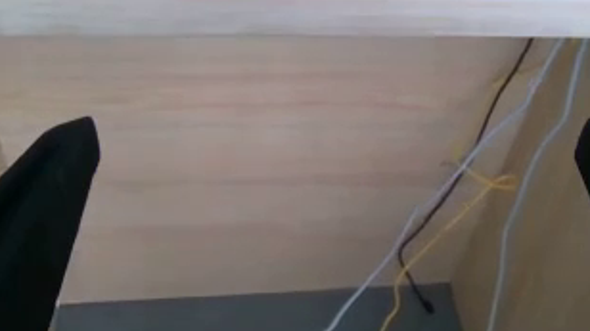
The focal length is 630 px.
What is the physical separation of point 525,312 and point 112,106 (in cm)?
63.4

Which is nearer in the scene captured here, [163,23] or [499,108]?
[163,23]

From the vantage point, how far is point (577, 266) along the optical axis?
764 millimetres

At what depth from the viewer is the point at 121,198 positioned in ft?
2.912

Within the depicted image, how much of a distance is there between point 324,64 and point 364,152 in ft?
0.568

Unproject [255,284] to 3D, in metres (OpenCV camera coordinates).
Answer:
(-0.070, 0.211, 1.099)

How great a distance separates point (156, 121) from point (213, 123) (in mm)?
72

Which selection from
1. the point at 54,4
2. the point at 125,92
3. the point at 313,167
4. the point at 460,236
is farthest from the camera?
the point at 460,236

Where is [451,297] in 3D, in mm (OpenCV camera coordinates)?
(279, 240, 1121)

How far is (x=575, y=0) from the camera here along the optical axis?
0.183 meters

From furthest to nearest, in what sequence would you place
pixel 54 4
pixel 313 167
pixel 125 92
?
pixel 313 167 → pixel 125 92 → pixel 54 4

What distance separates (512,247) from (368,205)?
0.219 m

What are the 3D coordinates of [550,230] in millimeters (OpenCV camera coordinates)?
(335, 87, 818)

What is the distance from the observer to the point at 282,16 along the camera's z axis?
17.0 cm

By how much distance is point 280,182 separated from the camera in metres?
0.905

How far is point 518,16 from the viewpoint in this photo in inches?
7.24

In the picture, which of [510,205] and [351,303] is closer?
[510,205]

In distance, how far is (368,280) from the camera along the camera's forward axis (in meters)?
1.119

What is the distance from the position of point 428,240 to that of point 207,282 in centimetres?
38.2

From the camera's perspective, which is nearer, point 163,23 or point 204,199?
point 163,23

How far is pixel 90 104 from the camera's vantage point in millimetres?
751

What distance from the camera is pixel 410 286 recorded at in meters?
1.130

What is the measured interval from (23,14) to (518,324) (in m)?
0.897
